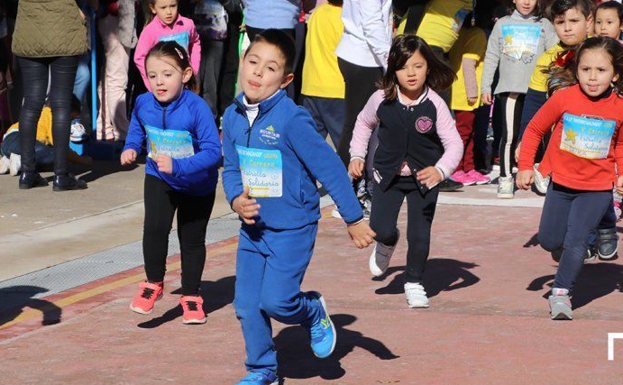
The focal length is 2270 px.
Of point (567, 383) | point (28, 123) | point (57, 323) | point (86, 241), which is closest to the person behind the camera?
point (567, 383)

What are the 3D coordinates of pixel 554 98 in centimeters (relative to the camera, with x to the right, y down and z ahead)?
(142, -55, 1335)

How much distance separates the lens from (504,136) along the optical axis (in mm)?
20335

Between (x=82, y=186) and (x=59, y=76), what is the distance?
107cm

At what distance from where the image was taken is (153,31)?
20.3m

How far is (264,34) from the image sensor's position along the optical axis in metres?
10.6

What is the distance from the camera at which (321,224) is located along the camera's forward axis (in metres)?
17.4

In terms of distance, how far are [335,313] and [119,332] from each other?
1374 mm

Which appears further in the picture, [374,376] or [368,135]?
[368,135]

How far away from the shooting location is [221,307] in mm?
13169

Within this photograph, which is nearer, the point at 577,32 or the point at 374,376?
the point at 374,376

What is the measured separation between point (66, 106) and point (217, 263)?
447 cm

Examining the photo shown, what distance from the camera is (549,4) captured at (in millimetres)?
20201

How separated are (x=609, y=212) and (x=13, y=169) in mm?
7391

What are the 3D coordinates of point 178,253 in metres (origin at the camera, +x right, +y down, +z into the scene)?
(-0.91, 0.42, 15.69)

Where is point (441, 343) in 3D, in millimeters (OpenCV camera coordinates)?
(662, 773, 11591)

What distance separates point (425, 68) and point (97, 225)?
464 centimetres

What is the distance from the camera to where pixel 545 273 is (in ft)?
48.2

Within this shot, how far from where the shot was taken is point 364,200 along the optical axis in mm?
18559

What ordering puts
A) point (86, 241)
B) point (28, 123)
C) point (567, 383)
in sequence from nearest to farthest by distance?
point (567, 383), point (86, 241), point (28, 123)

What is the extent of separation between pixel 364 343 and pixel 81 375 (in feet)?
5.48

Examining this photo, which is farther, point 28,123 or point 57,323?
point 28,123

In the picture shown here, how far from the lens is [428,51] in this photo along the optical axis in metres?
13.3
